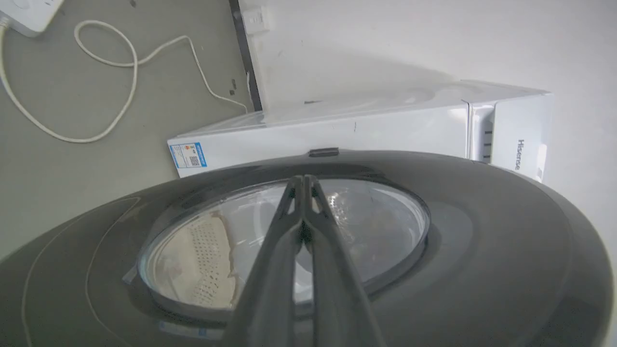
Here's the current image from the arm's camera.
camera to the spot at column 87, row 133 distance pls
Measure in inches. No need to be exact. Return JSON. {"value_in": 19}
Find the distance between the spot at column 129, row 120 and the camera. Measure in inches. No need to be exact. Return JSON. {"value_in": 22}
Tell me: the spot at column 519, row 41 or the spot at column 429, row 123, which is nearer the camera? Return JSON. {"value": "spot at column 429, row 123"}
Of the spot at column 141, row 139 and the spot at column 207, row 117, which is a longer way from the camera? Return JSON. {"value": "spot at column 207, row 117"}
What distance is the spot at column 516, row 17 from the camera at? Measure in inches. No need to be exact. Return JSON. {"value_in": 30}
